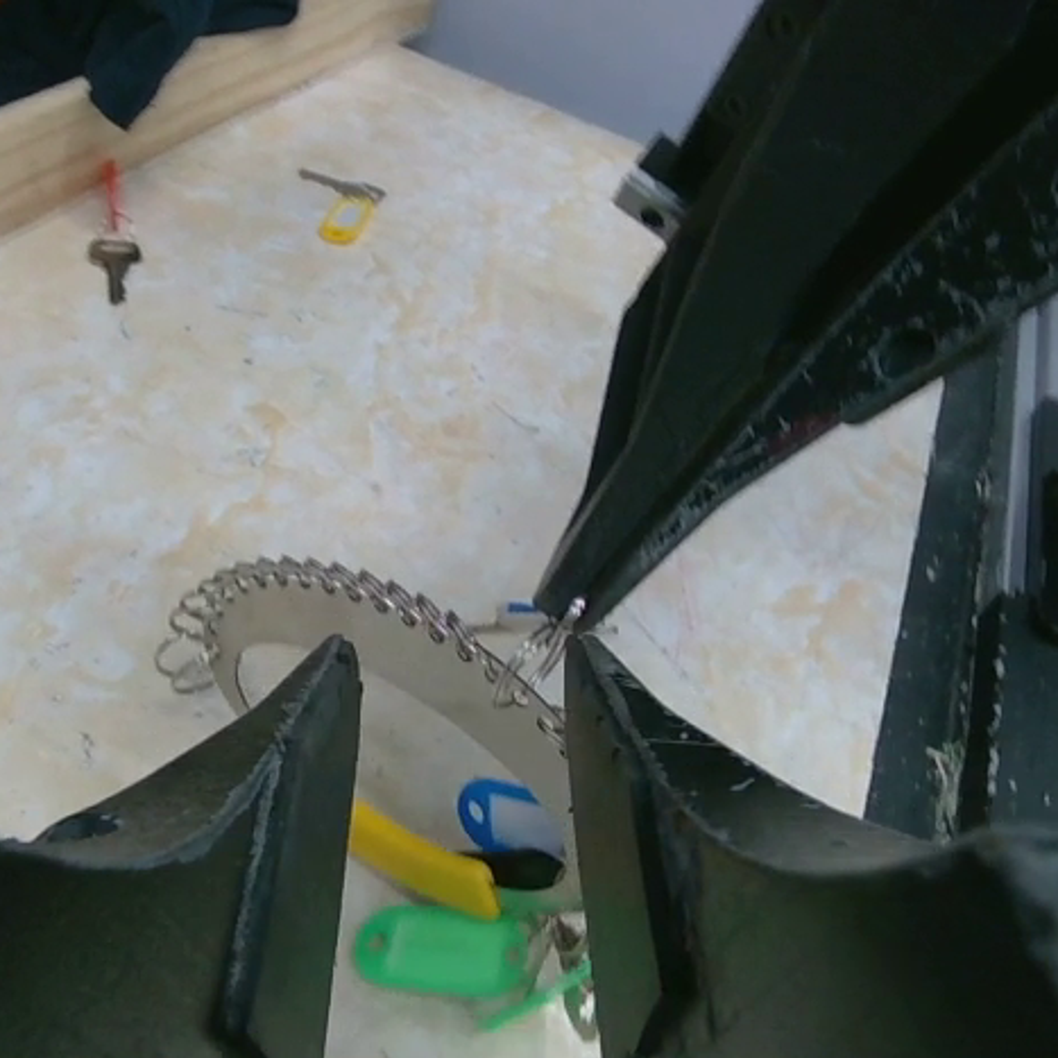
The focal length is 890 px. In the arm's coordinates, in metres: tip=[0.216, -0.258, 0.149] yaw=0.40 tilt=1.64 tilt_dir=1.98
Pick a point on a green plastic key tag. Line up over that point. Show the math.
Green plastic key tag: at (424, 950)
Spot straight below the gripper: (399, 933)
Error right in the image ≈ 0.007 m
Error up in the image ≈ -0.004 m
Image right, in the arm's axes = (cos(yaw), sin(yaw)) = (cos(0.40), sin(0.40)) = (0.921, 0.389)
Image up, in the arm's axes = (-sin(yaw), cos(yaw)) = (-0.389, 0.921)
Move = error right × image right + error up × image up = 0.007 × (0.921, 0.389) + (-0.004) × (-0.389, 0.921) = (0.008, -0.001) m
New position = tip + move = (0.216, -0.258) + (0.008, -0.001) = (0.224, -0.259) m
Distance to move = √(0.008² + (-0.001)²) = 0.008 m
Lined up already (within 0.02 m)? 0.008 < 0.02, so yes
